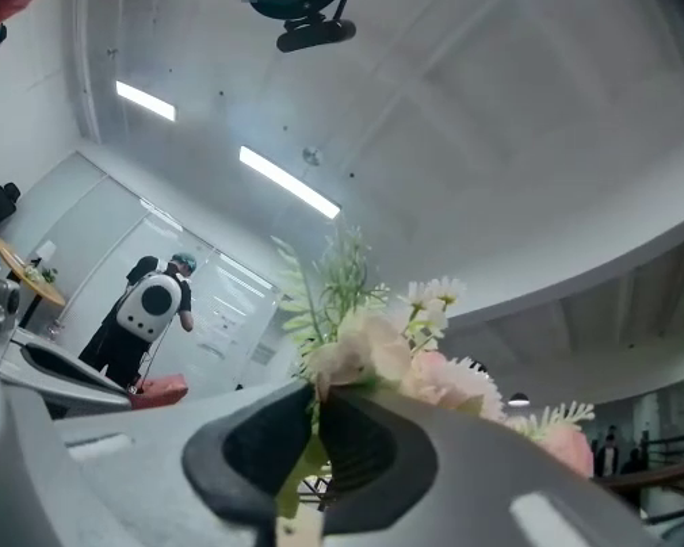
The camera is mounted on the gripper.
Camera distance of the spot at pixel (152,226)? About 81.0 inches
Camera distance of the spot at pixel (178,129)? About 89.3 inches
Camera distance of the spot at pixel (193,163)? About 103.9 inches
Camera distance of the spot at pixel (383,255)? About 135.6 inches
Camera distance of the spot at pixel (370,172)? About 98.3 inches
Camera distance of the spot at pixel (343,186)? About 107.3 inches
